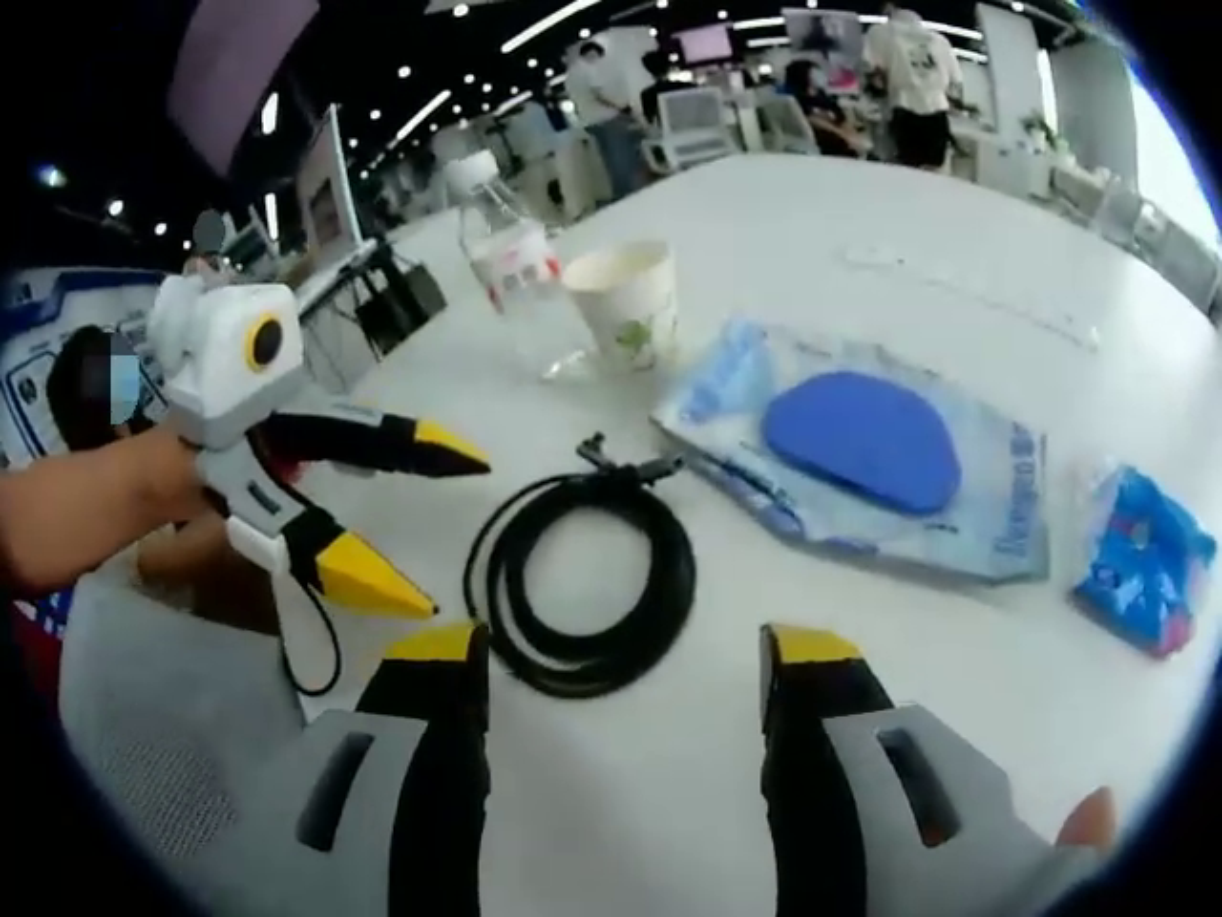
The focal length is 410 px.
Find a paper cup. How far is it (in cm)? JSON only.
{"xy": [621, 287], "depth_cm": 20.7}
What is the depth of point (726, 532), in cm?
18.0
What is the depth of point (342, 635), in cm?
19.5
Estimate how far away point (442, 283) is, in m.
1.688
